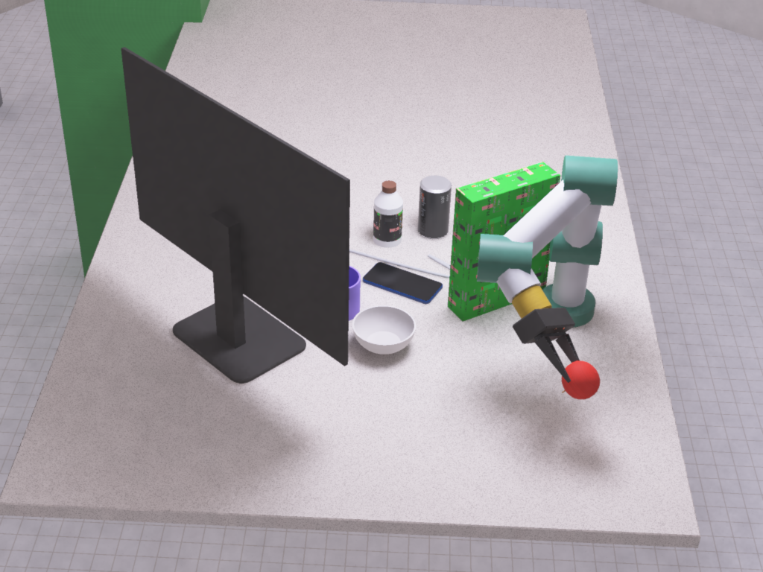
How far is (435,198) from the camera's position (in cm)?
256.1

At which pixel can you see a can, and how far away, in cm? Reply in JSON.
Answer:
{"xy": [434, 206], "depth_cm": 257.3}

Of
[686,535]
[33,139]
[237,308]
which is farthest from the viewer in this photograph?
[33,139]

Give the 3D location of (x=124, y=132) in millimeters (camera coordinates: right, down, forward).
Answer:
(-752, -451, 3657)

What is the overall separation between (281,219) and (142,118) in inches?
15.32

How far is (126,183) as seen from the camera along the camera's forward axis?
2.77 m

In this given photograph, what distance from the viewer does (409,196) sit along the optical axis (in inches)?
108.60

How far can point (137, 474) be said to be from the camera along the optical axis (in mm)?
2057

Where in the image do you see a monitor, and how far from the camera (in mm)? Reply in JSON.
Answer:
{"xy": [241, 224], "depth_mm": 2160}

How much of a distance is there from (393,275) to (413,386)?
327mm

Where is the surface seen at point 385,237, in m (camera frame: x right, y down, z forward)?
(0.008, -0.101, 2.581)

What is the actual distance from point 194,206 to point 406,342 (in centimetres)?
45.6

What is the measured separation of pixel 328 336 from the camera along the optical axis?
6.890 feet

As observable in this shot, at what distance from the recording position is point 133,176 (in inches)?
110.10

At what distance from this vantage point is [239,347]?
2310mm

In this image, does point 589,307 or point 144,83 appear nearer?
point 144,83

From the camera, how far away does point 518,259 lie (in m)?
2.12

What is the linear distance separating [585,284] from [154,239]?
0.89 metres

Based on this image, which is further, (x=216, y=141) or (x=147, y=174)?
(x=147, y=174)
